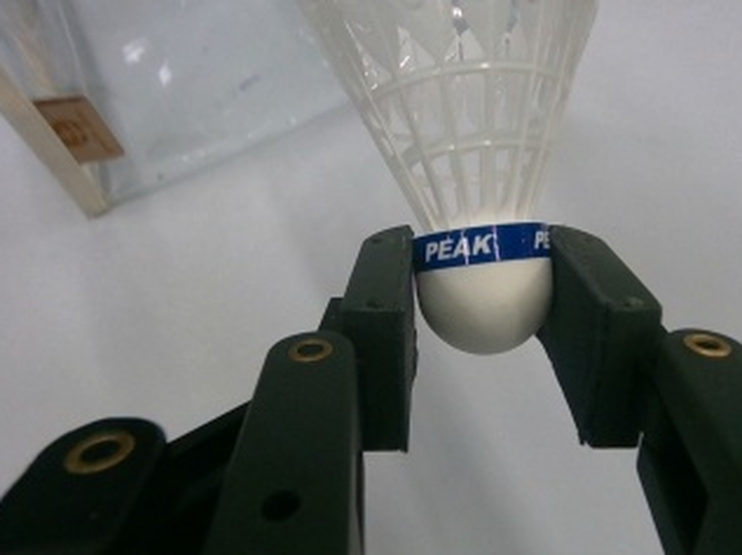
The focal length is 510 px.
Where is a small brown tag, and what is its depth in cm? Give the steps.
Position in the image: (76, 132)
Edges: (59, 100), (104, 160)
Apparent span = √((104 − 59)² + (160 − 100)²) = 75 px
Actual span ≈ 2.8 cm
Distance = focal length × actual span ÷ apparent span = 510 × 2.8 ÷ 75 = 19.0 cm
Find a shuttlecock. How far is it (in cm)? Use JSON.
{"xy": [476, 176], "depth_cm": 9.8}
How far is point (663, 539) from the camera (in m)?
0.072
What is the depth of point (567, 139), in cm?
23.4
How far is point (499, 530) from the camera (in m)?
0.177
